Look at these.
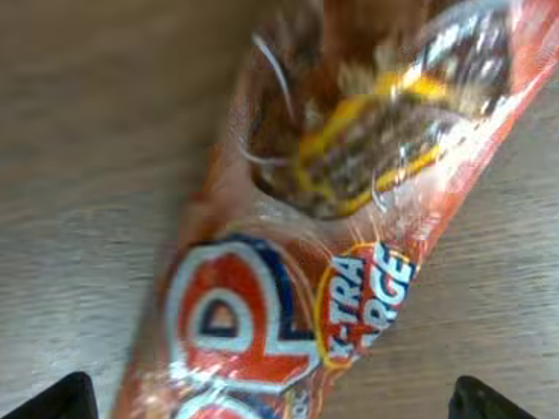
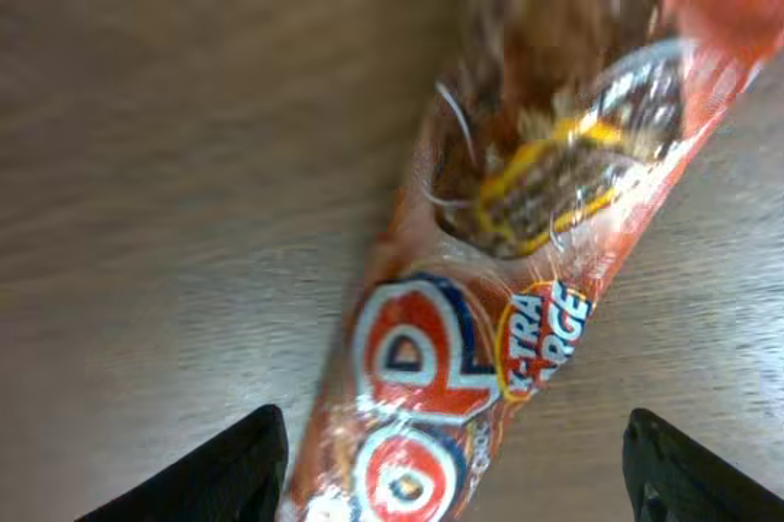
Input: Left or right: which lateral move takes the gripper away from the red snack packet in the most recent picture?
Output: left
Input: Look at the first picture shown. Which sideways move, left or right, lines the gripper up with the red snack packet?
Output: right
